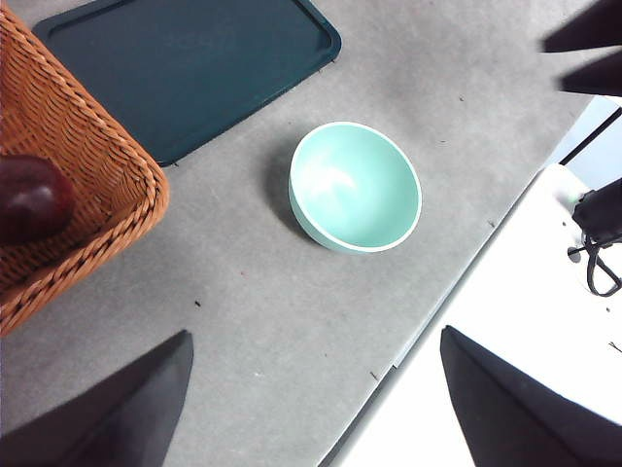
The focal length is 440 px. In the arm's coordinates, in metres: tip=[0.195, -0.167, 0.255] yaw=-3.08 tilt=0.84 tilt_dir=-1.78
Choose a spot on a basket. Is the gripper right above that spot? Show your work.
Basket: pixel (52, 121)
Spot straight below the gripper: (230, 406)
Error right in the picture ≈ -0.149 m
Error up in the picture ≈ 0.189 m
Picture right, in the arm's axes = (cos(yaw), sin(yaw)) = (cos(-3.08), sin(-3.08)) = (-0.998, -0.062)
Picture up, in the arm's axes = (-sin(yaw), cos(yaw)) = (0.062, -0.998)
Move = error right · picture right + error up · picture up = -0.149 · (-0.998, -0.062) + 0.189 · (0.062, -0.998) = (0.160, -0.179) m
Target = tip + move = (0.195, -0.167) + (0.160, -0.179) = (0.355, -0.346) m
Length of the move = √(0.160² + (-0.179)²) = 0.240 m
Lined up (within 0.02 m)? 0.240 ≥ 0.02, so no
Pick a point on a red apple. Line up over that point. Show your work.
Red apple: pixel (37, 199)
Spot straight below the gripper: (230, 406)
Error right in the picture ≈ -0.138 m
Error up in the picture ≈ 0.116 m
Picture right, in the arm's axes = (cos(yaw), sin(yaw)) = (cos(-3.08), sin(-3.08)) = (-0.998, -0.062)
Picture up, in the arm's axes = (-sin(yaw), cos(yaw)) = (0.062, -0.998)
Move = error right · picture right + error up · picture up = -0.138 · (-0.998, -0.062) + 0.116 · (0.062, -0.998) = (0.145, -0.107) m
Target = tip + move = (0.195, -0.167) + (0.145, -0.107) = (0.340, -0.274) m
Length of the move = √(0.145² + (-0.107)²) = 0.180 m
Lined up before the move (within 0.02 m)? 0.180 ≥ 0.02, so no
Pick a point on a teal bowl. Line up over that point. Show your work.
Teal bowl: pixel (355, 189)
Spot straight below the gripper: (230, 406)
Error right in the picture ≈ 0.105 m
Error up in the picture ≈ 0.200 m
Picture right, in the arm's axes = (cos(yaw), sin(yaw)) = (cos(-3.08), sin(-3.08)) = (-0.998, -0.062)
Picture up, in the arm's axes = (-sin(yaw), cos(yaw)) = (0.062, -0.998)
Move = error right · picture right + error up · picture up = 0.105 · (-0.998, -0.062) + 0.200 · (0.062, -0.998) = (-0.092, -0.206) m
Target = tip + move = (0.195, -0.167) + (-0.092, -0.206) = (0.103, -0.373) m
Length of the move = √((-0.092)² + (-0.206)²) = 0.226 m
Lined up before the move (within 0.02 m)? 0.226 ≥ 0.02, so no
